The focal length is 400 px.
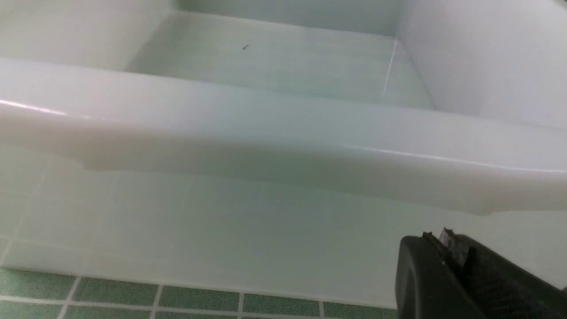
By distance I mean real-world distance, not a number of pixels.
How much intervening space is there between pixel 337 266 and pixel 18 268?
0.591 ft

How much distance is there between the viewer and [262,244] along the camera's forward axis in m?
0.180

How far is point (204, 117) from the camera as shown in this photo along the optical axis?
0.406ft

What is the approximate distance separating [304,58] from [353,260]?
0.361 meters

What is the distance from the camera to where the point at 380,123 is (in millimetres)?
131

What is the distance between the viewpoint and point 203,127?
0.398ft

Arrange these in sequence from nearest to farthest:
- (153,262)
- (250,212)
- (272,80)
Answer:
1. (250,212)
2. (153,262)
3. (272,80)

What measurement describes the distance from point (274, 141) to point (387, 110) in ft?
0.139

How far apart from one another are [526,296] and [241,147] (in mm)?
81

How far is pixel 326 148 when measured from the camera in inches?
4.80

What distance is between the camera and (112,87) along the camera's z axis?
129 millimetres

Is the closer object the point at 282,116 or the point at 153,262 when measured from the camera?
the point at 282,116

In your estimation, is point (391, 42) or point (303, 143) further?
point (391, 42)

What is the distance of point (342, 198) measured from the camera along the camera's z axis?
14.3 cm

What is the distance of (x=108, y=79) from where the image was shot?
0.132 metres

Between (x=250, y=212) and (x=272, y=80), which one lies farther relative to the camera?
(x=272, y=80)

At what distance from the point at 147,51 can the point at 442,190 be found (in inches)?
16.28

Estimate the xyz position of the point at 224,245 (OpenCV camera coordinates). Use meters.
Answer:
(-0.028, 0.037, 0.184)

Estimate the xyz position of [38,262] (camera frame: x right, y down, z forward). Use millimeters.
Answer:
(-134, 54, 219)

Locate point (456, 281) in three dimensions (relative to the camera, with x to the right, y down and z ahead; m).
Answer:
(0.039, 0.027, 0.091)

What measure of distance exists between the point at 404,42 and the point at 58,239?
19.98 inches

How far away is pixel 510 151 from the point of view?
0.431 feet

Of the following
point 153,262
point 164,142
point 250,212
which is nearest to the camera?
point 164,142
